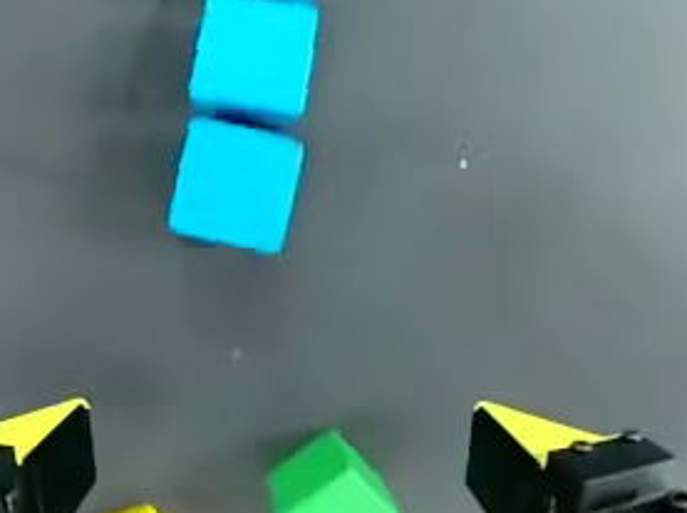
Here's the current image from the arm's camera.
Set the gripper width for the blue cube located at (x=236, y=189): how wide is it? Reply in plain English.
My estimate is 3.0 centimetres.
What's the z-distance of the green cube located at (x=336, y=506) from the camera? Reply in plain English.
Roughly 14.3 centimetres.
